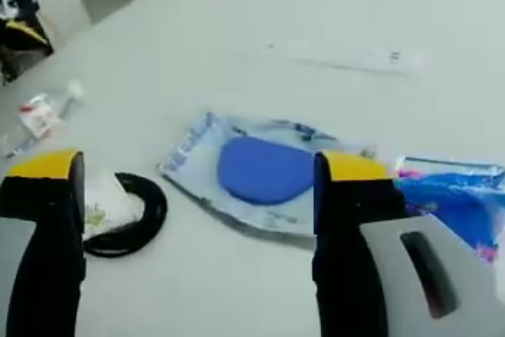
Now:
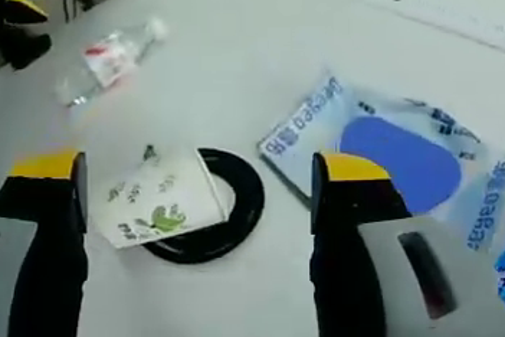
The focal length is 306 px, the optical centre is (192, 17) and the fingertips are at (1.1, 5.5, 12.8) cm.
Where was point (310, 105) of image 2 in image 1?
[193, 134]
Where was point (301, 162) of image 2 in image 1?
[191, 175]
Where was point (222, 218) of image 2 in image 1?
[134, 218]
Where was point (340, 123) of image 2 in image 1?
[218, 144]
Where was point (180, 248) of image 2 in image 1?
[108, 246]
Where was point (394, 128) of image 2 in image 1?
[263, 143]
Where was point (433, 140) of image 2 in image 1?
[296, 146]
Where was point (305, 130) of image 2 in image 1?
[191, 152]
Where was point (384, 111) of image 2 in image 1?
[254, 131]
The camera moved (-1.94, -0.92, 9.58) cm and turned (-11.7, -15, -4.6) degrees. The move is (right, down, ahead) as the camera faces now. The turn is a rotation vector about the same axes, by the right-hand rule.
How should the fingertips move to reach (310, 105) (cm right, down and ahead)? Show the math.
Match in image 1: (193, 134)
Lens distortion: too large to triangulate
Depth by eye: about 24.0 cm
Right of the camera: about 10.1 cm
Down from the camera: about 7.6 cm
Offset = (right, down, depth) - fingertips = (10.1, 7.6, 24.0) - (1.1, 5.5, 12.8) = (9.0, 2.1, 11.2) cm
Between the fingers? no
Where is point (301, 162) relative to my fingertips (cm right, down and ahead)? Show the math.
Match in image 1: (191, 175)
Lens distortion: large, but it has little effect on this depth
Without the rotation = (191, 175) rotated by (11.7, 15, 4.6) degrees = (260, 108)
Disparity in y = 108 - 162 = -54 px
Pixels from centre = 108 - 17 = 91 px
Depth = (focal length * move down - pixels from centre * move ahead) / disparity = (306 * (-0.92) - 91 * 9.58) / (-54) = (-281.52 - 871.78) / (-54) = -1153.3 / (-54) = 21.4 cm
Right of the camera: about 8.7 cm
Down from the camera: about 11.7 cm
Offset = (right, down, depth) - fingertips = (8.7, 11.7, 21.4) - (1.1, 5.5, 12.8) = (7.6, 6.2, 8.6) cm
Between the fingers? no
